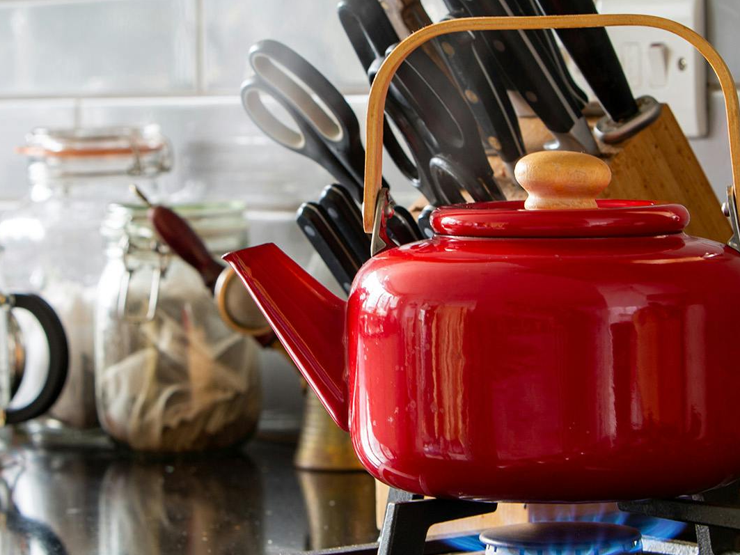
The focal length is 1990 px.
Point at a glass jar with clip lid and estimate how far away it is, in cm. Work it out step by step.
Position in the image: (75, 243)
Opposite edges: (51, 438), (88, 127)
Span in the image = √((88 - 51)² + (438 - 127)²) = 313 px
True span ≈ 21.0 cm
Distance from the camera = focal length × true span / span in the image = 1990 × 21.0 / 313 = 133.5 cm
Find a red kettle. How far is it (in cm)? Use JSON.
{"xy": [541, 332], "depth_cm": 81.6}
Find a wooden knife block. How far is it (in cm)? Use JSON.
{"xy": [688, 189], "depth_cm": 103.4}
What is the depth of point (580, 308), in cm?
81.6
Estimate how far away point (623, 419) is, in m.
0.818
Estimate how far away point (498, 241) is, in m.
0.850
